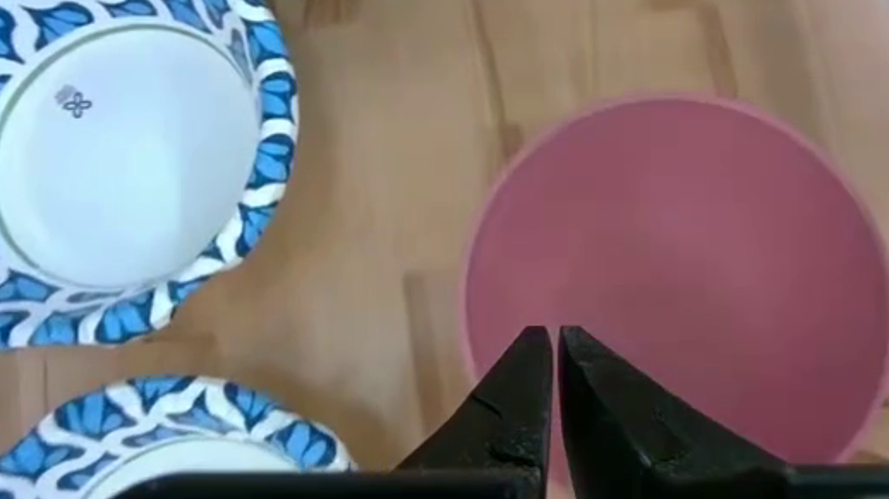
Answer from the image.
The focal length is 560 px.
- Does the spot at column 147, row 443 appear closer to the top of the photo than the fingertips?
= no
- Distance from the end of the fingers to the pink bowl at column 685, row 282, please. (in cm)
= 15.7
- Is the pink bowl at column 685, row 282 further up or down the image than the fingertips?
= up
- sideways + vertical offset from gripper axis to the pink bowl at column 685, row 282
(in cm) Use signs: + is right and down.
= 6.7, 3.9
